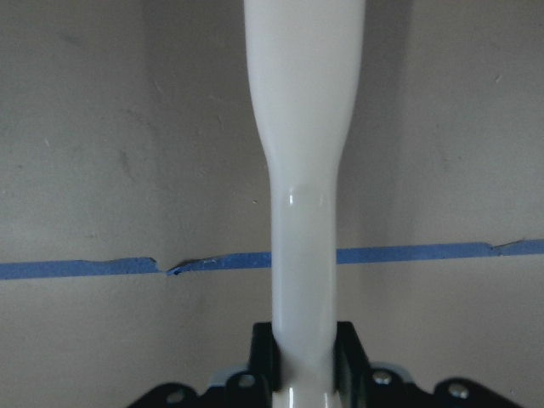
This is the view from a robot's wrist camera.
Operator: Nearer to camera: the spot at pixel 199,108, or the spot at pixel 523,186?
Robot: spot at pixel 199,108
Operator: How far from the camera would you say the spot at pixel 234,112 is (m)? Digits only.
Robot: 0.190
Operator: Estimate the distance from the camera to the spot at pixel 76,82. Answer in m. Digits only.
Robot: 0.179
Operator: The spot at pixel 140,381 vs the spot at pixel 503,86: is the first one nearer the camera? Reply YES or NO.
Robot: NO
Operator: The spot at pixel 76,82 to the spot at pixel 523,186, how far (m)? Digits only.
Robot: 0.236
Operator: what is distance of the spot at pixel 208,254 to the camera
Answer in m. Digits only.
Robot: 0.217
